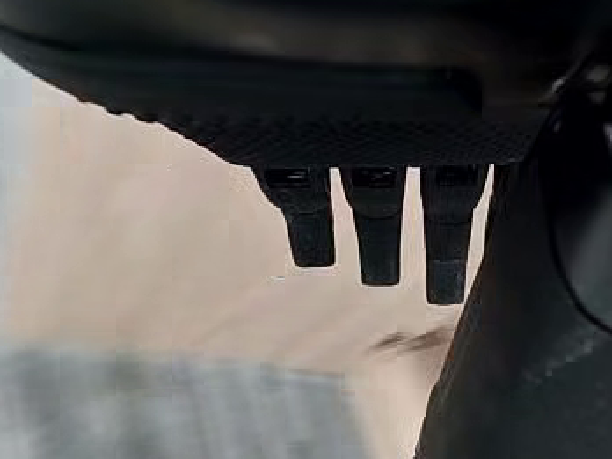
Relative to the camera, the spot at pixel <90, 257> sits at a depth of 0.47 m.
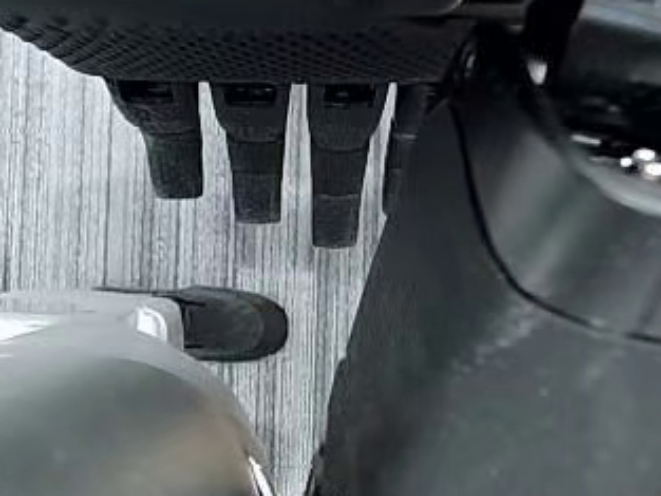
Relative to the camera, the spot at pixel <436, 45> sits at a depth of 0.08 m.
